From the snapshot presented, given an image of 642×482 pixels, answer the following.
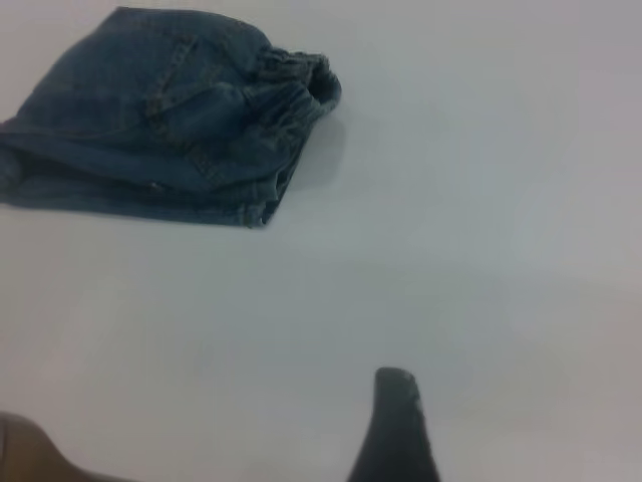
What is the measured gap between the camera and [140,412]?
41.4 centimetres

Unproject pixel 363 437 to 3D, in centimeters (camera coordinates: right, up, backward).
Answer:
(3.1, -12.3, -39.4)

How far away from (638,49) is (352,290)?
1.198 feet

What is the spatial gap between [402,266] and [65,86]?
32.2 cm

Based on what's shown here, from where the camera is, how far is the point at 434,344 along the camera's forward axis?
42.4cm

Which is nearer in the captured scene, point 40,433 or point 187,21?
point 40,433

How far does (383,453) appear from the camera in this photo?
9.2 cm

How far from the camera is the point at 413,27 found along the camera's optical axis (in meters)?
0.603

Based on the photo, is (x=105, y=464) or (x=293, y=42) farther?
(x=293, y=42)

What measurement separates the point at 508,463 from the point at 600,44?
40.4 cm

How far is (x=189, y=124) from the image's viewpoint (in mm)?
450

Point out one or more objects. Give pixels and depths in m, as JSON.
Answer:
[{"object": "pants", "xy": [162, 111], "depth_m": 0.458}]

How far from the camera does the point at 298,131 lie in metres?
0.450

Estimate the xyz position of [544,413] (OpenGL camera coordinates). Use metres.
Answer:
(0.147, -0.107, -0.396)

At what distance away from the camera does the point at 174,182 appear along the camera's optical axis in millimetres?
472

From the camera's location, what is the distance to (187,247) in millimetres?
480

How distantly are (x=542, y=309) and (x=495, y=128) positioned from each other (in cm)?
17.3
